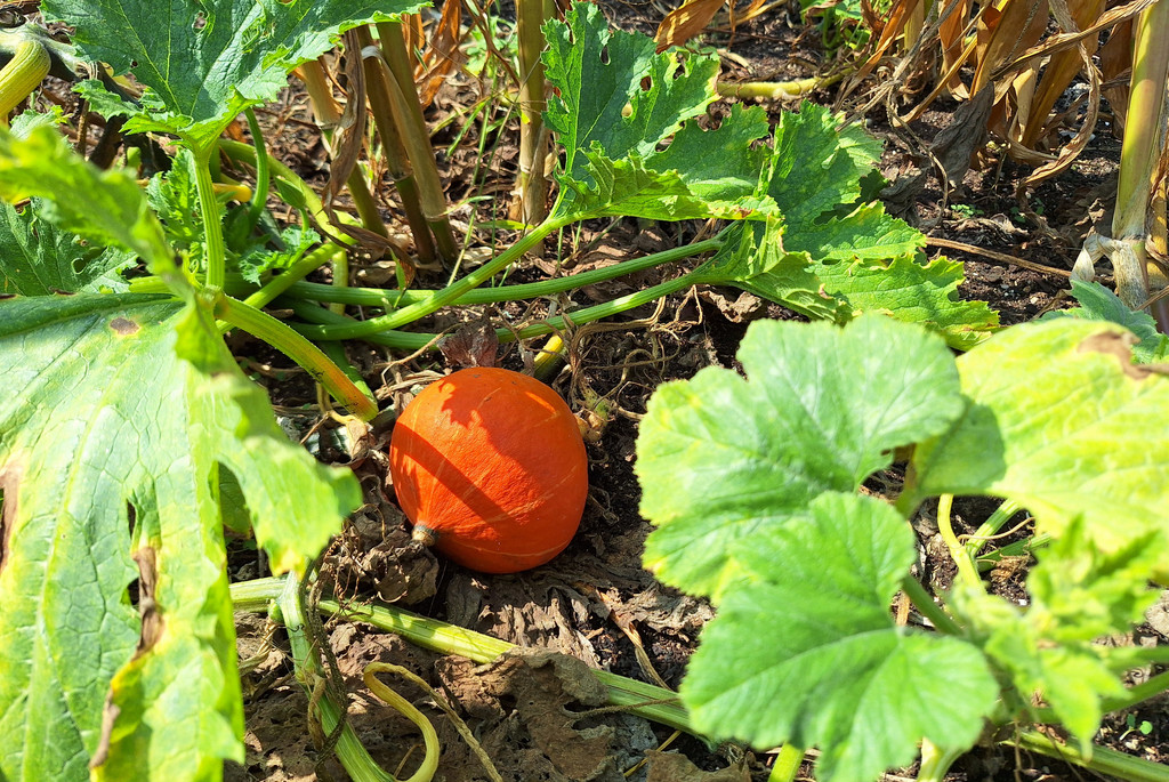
What's the green stem at [470, 649]'s width (cm)? Round it. Just the number.
Answer: 2
What's the distance from my viewpoint to the thick plant stalk at [412, 132] (cm)? Round it. Just the number.
Answer: 121
How big is the green pumpkin leaf at [781, 435] along its longest side (cm)? Round it. Just the number.
Answer: 22
depth from camera for the green pumpkin leaf at [781, 435]
Report lengths in cm. Round it. Just the number.
Answer: 74
